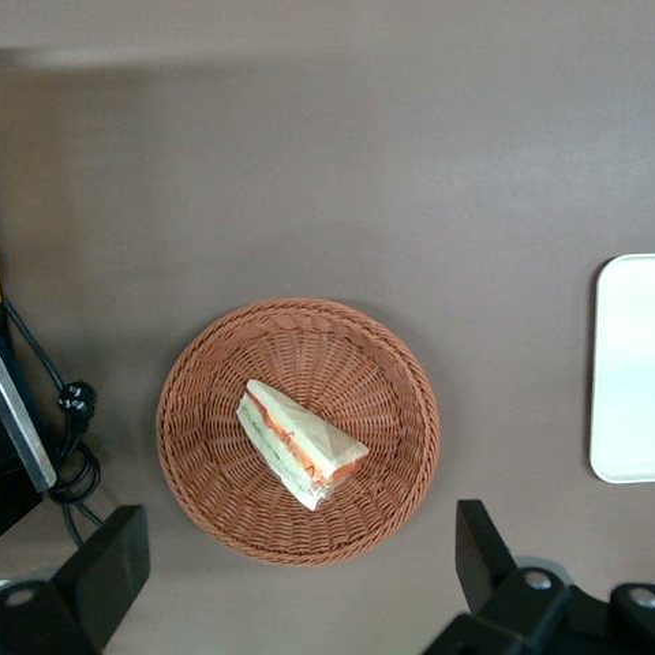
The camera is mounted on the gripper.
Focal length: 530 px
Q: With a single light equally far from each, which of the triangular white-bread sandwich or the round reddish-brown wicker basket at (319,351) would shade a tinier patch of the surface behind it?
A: the triangular white-bread sandwich
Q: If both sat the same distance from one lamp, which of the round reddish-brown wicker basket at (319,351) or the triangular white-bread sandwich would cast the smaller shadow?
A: the triangular white-bread sandwich
